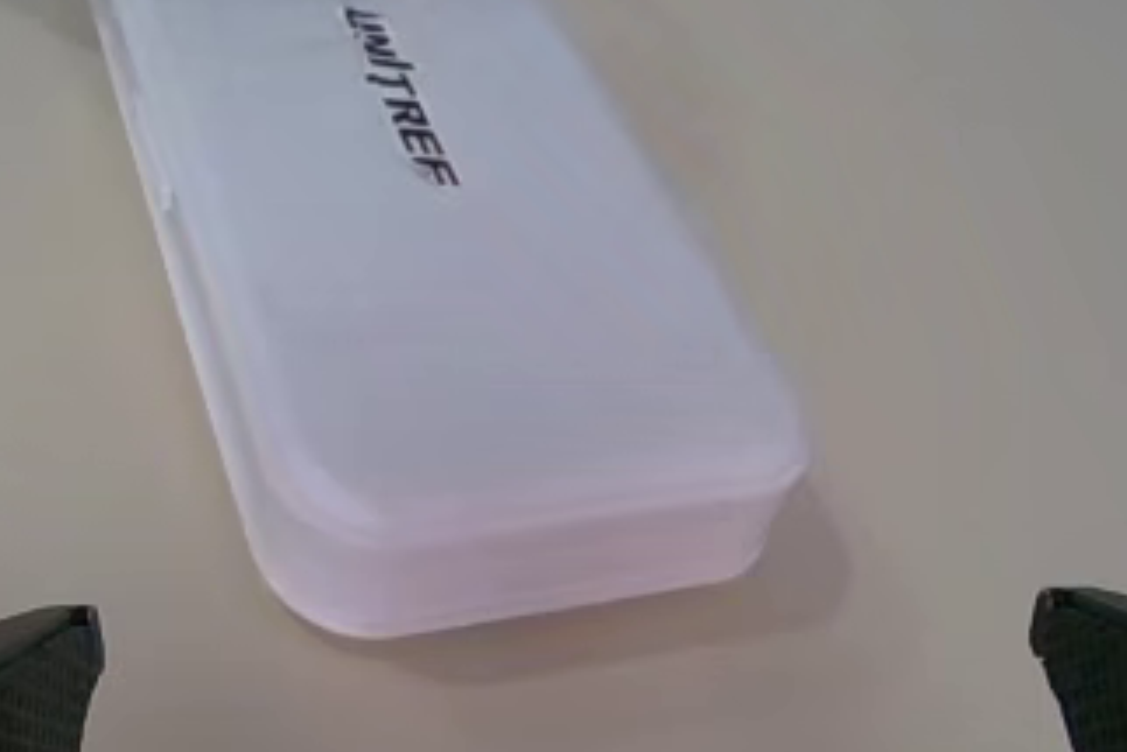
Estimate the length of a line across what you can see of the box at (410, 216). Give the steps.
Actual size ≈ 7.1 cm
Edges: (174, 288), (633, 150)
Size in the image = sqrt((633 - 174)^2 + (288 - 150)^2) = 479 px
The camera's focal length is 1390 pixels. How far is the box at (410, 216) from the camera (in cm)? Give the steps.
Distance = focal length * actual size / size in the image = 1390 * 7.1 / 479 = 20.6 cm
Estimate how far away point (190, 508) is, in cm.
19.2
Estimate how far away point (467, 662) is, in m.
0.182
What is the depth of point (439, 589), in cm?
16.5
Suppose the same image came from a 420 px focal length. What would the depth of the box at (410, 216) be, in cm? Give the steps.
Distance = focal length * actual size / size in the image = 420 * 7.1 / 479 = 6.2 cm
